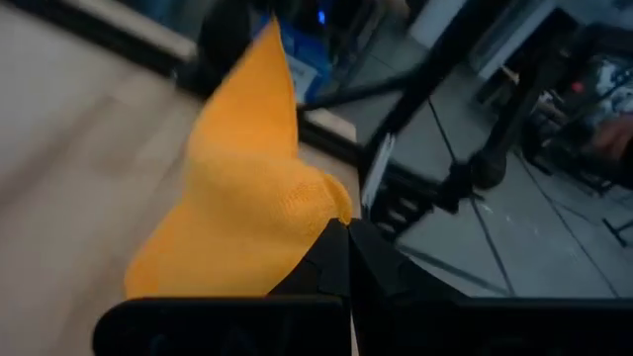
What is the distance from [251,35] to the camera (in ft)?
1.829

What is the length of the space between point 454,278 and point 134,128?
1962 millimetres

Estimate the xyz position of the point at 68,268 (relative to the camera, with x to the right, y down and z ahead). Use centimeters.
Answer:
(-24.9, 8.7, 31.4)

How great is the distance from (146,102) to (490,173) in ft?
2.267

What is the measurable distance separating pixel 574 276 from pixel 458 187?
9.462ft

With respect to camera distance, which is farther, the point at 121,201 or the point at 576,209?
the point at 576,209

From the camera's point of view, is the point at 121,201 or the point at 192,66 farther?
the point at 192,66

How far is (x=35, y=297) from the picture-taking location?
28.7 centimetres

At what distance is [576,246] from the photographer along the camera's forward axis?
3.220 meters

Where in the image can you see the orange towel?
(316, 210)

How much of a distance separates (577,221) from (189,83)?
455.2 centimetres

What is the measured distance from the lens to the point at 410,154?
9.568 feet

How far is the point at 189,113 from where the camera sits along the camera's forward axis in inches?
22.12

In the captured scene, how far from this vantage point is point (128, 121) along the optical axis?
1.575ft

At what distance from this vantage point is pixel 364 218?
2.001ft

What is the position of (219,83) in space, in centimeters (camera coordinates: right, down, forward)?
(-18.9, -18.4, 60.1)

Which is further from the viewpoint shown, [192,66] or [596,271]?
[596,271]

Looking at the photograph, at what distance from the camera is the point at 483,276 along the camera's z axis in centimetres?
211.4
